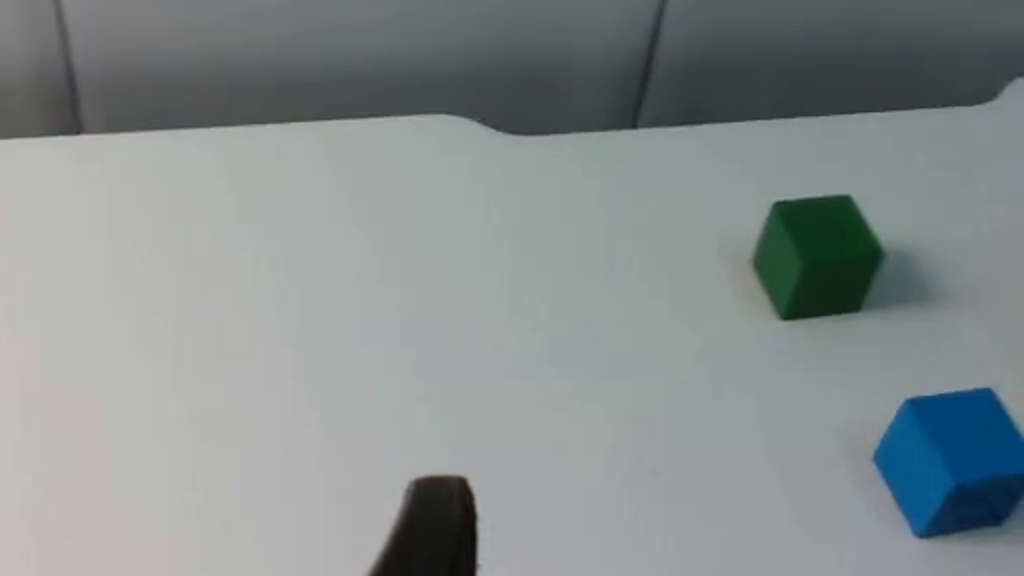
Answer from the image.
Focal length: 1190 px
The blue cube measures 6.7 centimetres across.
